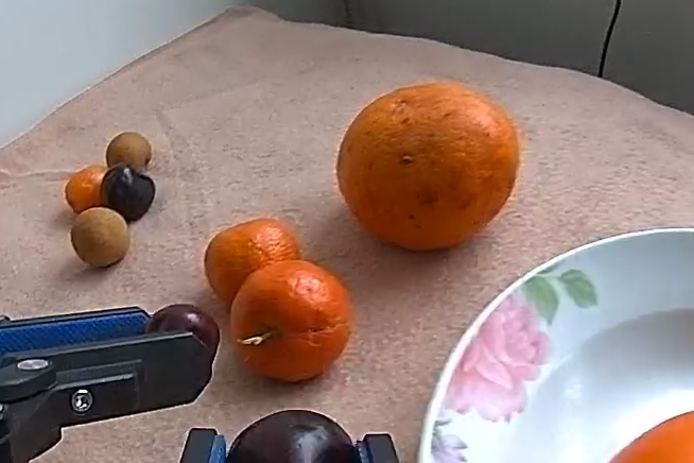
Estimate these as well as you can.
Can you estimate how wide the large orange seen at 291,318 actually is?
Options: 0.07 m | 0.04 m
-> 0.04 m
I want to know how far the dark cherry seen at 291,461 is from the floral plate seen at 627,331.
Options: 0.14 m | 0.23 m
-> 0.14 m
